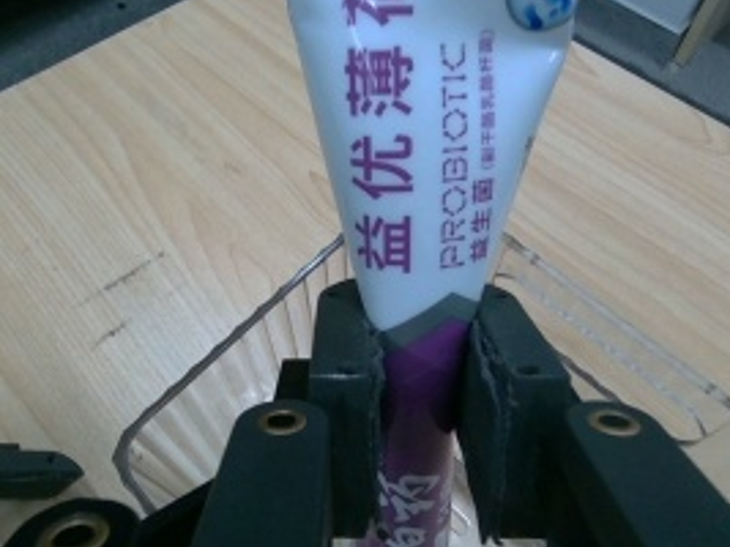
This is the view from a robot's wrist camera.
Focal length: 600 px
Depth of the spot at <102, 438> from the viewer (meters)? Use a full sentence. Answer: Judging by eye, the spot at <102, 438> is 0.219 metres from the camera.
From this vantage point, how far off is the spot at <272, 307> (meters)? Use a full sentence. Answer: Along the camera's viewing axis, the spot at <272, 307> is 0.125 metres out.
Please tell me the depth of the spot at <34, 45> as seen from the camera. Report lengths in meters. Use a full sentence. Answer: From the lens, the spot at <34, 45> is about 1.303 metres away.
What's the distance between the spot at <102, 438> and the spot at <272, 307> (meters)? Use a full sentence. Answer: As the crow flies, the spot at <102, 438> to the spot at <272, 307> is 0.135 metres.
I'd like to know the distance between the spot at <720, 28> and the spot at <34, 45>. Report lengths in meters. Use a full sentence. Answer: Between the spot at <720, 28> and the spot at <34, 45>, the distance is 1.513 metres.
